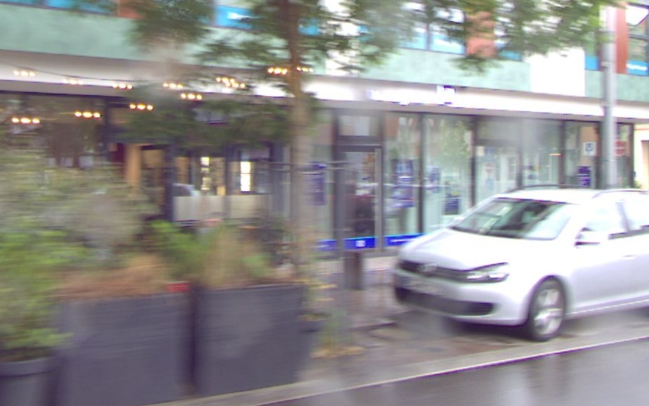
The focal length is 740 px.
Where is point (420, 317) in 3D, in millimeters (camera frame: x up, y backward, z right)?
(-1188, -8401, 988)

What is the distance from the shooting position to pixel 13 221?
509 centimetres

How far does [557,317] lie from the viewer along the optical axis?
9039 millimetres

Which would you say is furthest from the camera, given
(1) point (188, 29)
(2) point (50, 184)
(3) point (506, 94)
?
(3) point (506, 94)

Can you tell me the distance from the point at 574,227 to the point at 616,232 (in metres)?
0.79

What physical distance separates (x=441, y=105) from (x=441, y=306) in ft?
30.3

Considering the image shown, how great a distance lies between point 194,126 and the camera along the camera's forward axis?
911 centimetres

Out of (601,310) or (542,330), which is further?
(601,310)

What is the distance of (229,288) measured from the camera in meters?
5.60

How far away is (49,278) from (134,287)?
66 cm

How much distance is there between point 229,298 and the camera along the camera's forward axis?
5.64 m

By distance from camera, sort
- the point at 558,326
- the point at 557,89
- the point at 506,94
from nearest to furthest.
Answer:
the point at 558,326 < the point at 506,94 < the point at 557,89

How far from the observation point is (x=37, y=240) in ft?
16.8

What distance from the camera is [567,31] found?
25.0 feet

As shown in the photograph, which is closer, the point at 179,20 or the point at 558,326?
the point at 179,20

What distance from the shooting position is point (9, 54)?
958cm

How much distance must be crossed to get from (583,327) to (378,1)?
421cm

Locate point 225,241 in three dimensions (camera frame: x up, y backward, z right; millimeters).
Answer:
(-290, -5725, -775)

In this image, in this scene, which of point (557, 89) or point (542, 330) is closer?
point (542, 330)

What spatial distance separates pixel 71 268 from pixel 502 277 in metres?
4.48

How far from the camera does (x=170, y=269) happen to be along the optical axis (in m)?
5.66

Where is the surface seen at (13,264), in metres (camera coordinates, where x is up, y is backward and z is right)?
(-0.40, -4.69, -2.06)

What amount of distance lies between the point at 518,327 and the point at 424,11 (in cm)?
328
